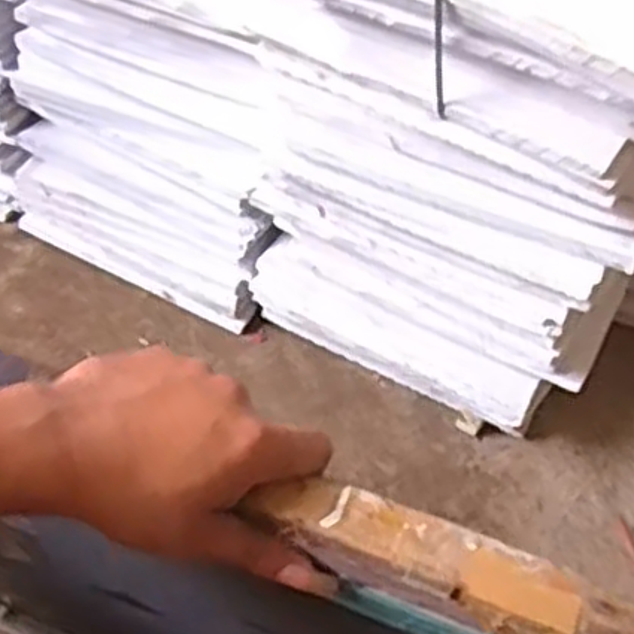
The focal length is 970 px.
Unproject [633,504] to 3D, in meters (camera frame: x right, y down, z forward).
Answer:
(0.269, 0.161, 0.868)

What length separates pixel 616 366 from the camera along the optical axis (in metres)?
0.938

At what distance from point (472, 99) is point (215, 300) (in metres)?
0.366

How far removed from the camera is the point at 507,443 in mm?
889

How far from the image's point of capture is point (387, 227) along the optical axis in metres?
0.765

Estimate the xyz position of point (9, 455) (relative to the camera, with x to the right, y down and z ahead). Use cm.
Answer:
(-12.7, 5.7, 39.3)

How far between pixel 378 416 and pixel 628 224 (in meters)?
0.307

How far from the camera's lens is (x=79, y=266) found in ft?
3.175

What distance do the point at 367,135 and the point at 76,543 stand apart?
0.354 metres

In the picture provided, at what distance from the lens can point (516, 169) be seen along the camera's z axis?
66.3cm

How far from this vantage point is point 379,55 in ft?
2.172

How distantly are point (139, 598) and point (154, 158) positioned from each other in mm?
437

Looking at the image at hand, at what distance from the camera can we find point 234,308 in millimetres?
929

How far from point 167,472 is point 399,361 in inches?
18.15

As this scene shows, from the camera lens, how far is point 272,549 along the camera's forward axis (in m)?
0.449

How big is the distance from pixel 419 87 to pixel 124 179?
0.365 meters

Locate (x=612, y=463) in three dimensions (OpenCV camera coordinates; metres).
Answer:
(0.258, 0.128, 0.890)

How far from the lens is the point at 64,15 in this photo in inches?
31.69
